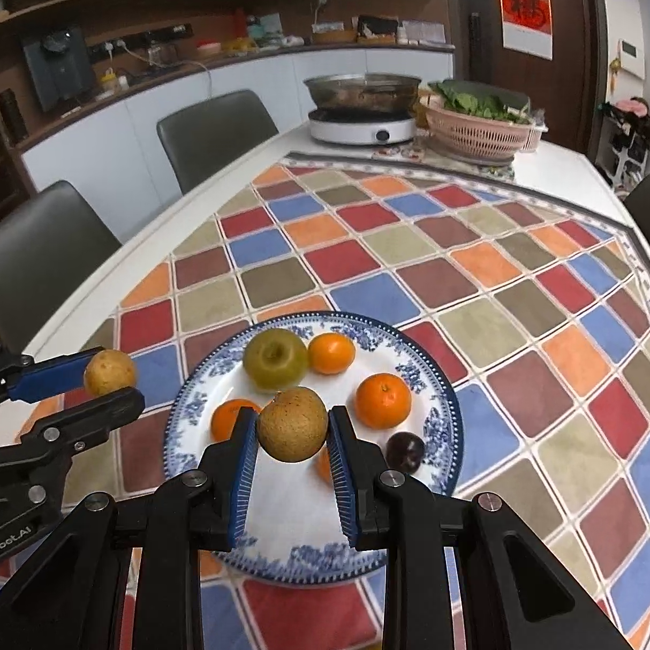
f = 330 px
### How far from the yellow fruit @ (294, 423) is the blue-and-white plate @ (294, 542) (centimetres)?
It's about 12.0 centimetres.

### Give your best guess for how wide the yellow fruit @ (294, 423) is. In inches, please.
Approximately 1.0 inches.

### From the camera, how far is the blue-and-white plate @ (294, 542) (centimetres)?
Looks like 17.3 centimetres.

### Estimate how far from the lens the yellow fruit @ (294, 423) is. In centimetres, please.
The yellow fruit @ (294, 423) sits about 10.8 centimetres away.

